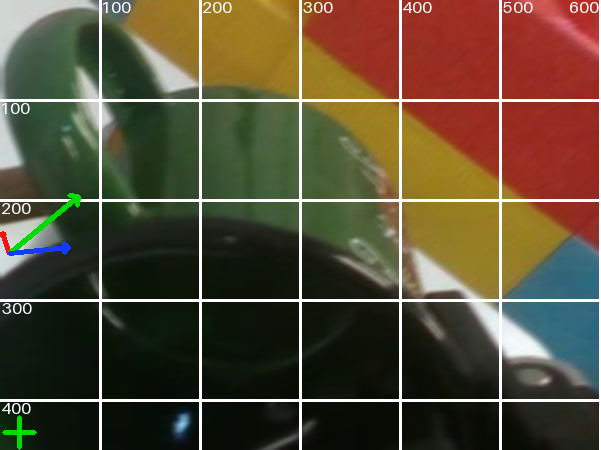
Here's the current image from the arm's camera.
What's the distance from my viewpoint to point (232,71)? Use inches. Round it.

38 inches

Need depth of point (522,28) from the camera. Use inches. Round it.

33 inches

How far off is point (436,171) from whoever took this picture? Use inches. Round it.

37 inches

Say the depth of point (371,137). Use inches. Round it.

37 inches

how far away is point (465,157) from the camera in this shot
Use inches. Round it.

36 inches

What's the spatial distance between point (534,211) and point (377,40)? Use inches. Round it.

8 inches

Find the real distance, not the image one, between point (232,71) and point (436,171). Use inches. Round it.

8 inches

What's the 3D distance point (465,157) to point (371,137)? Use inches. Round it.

3 inches

